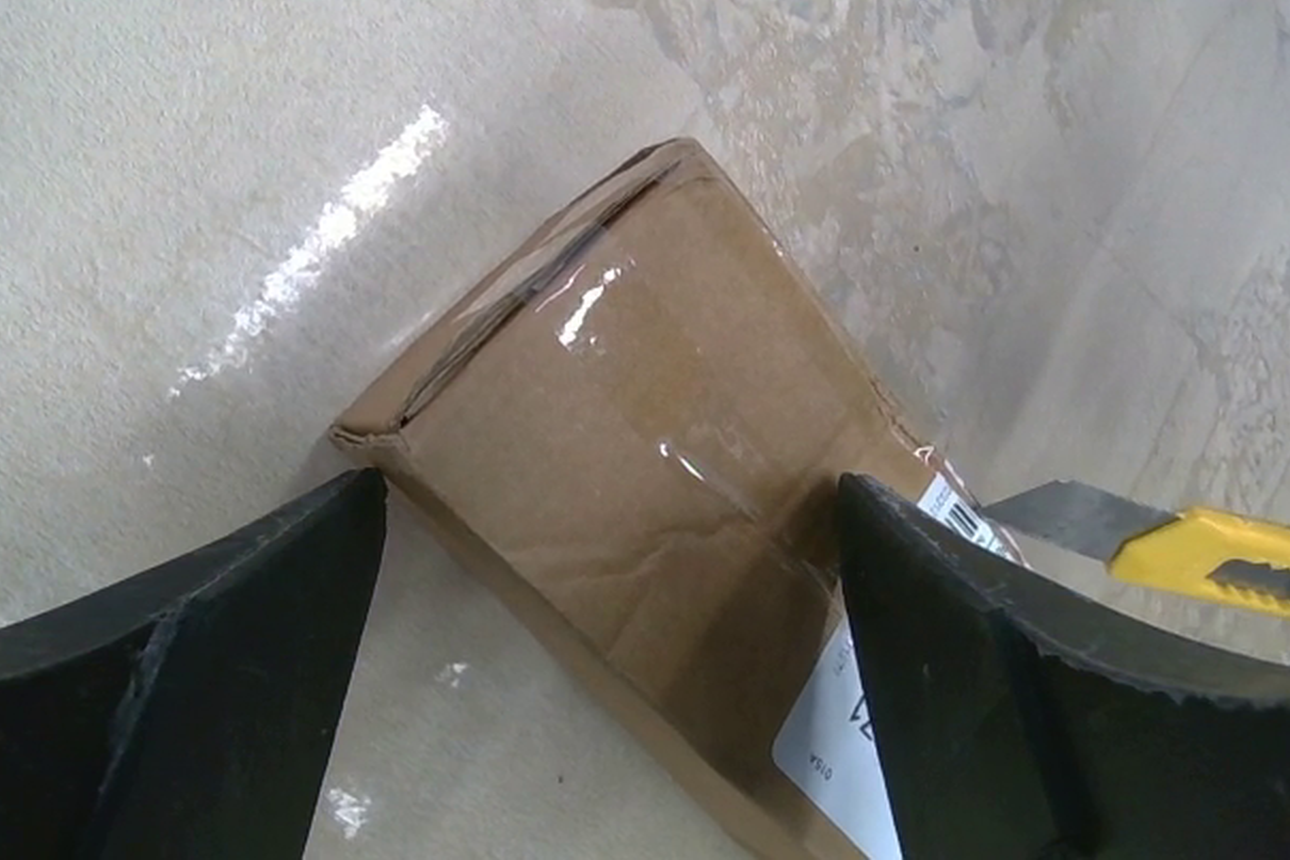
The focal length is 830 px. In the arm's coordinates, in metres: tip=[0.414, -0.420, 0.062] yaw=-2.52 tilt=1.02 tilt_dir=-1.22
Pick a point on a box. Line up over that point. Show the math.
Box: pixel (625, 432)
Spot straight below the gripper: (605, 491)
Gap right in the image ≈ -0.005 m (measured in the arm's xy plane; from this camera angle, the point appears right of the landing spot)
Gap up in the image ≈ 0.011 m
Image right, in the arm's axes = (cos(yaw), sin(yaw)) = (cos(-2.52), sin(-2.52)) = (-0.813, -0.582)
Image up, in the arm's axes = (-sin(yaw), cos(yaw)) = (0.582, -0.813)
Move = gap right * image right + gap up * image up = -0.005 * (-0.813, -0.582) + 0.011 * (0.582, -0.813) = (0.010, -0.006) m
Goal = tip + move = (0.414, -0.420) + (0.010, -0.006) = (0.424, -0.426) m
Distance to move = sqrt(0.010^2 + (-0.006)^2) = 0.012 m
Lined up before moving (within 0.02 m)? 0.012 < 0.02, so yes
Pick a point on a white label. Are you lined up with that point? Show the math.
White label: pixel (824, 743)
Spot straight below the gripper: (605, 491)
Gap right in the image ≈ 0.034 m
Gap up in the image ≈ -0.042 m
Image right, in the arm's axes = (cos(yaw), sin(yaw)) = (cos(-2.52), sin(-2.52)) = (-0.813, -0.582)
Image up, in the arm's axes = (-sin(yaw), cos(yaw)) = (0.582, -0.813)
Move = gap right * image right + gap up * image up = 0.034 * (-0.813, -0.582) + (-0.042) * (0.582, -0.813) = (-0.052, 0.014) m
Goal = tip + move = (0.414, -0.420) + (-0.052, 0.014) = (0.362, -0.406) m
Distance to move = sqrt((-0.052)^2 + 0.014^2) = 0.054 m
Lined up (within 0.02 m)? 0.054 >= 0.02, so no
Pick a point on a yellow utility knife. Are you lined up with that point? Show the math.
Yellow utility knife: pixel (1214, 555)
Spot straight below the gripper: (605, 491)
Gap right in the image ≈ 0.114 m
Gap up in the image ≈ -0.012 m
Image right, in the arm's axes = (cos(yaw), sin(yaw)) = (cos(-2.52), sin(-2.52)) = (-0.813, -0.582)
Image up, in the arm's axes = (-sin(yaw), cos(yaw)) = (0.582, -0.813)
Move = gap right * image right + gap up * image up = 0.114 * (-0.813, -0.582) + (-0.012) * (0.582, -0.813) = (-0.100, -0.057) m
Goal = tip + move = (0.414, -0.420) + (-0.100, -0.057) = (0.314, -0.477) m
Distance to move = sqrt((-0.100)^2 + (-0.057)^2) = 0.115 m
Lined up (within 0.02 m)? 0.115 >= 0.02, so no
